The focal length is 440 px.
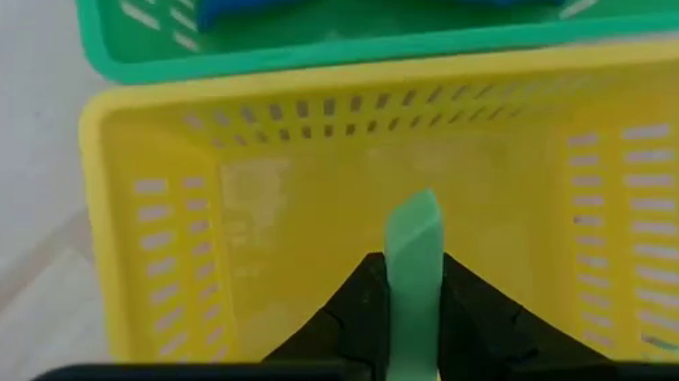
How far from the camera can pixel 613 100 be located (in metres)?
0.13

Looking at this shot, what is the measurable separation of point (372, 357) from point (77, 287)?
0.14 metres

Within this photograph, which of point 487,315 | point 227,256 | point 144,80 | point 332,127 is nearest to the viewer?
point 487,315

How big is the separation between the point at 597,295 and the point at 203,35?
0.16 m

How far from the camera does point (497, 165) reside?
6.30 inches

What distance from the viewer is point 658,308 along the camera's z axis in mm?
124

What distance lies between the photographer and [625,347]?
0.14 metres

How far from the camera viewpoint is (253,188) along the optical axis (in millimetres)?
158

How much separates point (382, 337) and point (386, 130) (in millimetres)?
91

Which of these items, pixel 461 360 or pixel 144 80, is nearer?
pixel 461 360

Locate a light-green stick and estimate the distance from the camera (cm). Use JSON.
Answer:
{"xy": [413, 284], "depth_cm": 8.9}

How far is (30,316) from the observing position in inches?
6.21

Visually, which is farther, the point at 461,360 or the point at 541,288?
the point at 541,288

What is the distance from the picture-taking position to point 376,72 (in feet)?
0.34

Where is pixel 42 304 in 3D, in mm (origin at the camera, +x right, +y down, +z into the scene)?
(-104, 40, 158)

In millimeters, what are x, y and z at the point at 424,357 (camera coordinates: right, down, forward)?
(17, 34, 89)

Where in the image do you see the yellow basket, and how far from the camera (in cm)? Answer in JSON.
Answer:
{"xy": [199, 269], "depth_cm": 14.0}

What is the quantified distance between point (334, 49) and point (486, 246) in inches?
3.85

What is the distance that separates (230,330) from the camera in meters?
0.16
